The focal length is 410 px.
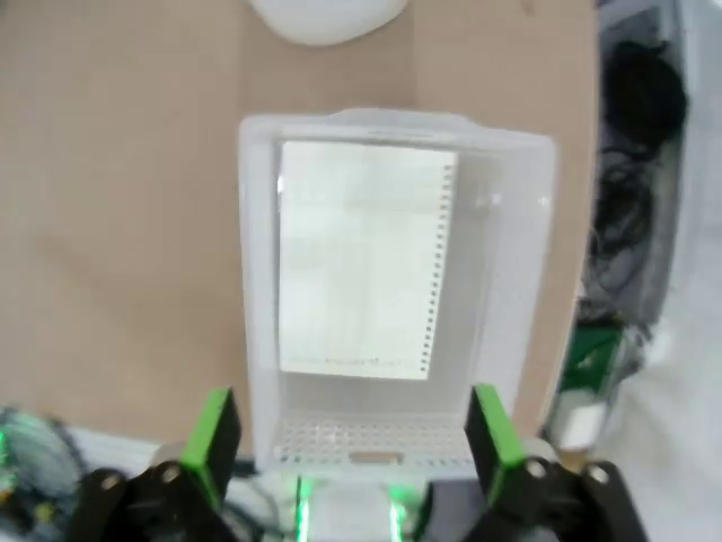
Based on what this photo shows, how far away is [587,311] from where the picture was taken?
4.241ft

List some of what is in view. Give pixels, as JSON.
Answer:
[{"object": "white mesh basket", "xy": [258, 295]}]

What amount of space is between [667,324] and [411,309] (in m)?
1.437

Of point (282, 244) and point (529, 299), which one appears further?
point (282, 244)

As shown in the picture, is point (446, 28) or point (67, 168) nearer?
point (446, 28)

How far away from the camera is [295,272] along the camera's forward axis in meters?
0.346

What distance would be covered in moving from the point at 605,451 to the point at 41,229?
1.922 meters

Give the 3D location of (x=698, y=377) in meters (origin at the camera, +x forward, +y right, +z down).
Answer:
(1.070, 1.200, 0.338)

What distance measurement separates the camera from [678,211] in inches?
46.92

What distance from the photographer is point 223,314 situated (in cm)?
35.8

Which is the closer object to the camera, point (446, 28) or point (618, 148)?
point (446, 28)

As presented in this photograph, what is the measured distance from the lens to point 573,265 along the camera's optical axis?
13.98 inches

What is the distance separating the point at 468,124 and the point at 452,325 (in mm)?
187

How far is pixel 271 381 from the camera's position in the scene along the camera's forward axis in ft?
1.148

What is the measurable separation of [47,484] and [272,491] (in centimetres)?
52.5

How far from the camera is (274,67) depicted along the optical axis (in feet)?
0.964

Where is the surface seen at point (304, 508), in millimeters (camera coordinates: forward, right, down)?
(568, -88, 352)

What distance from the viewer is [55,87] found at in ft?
0.924
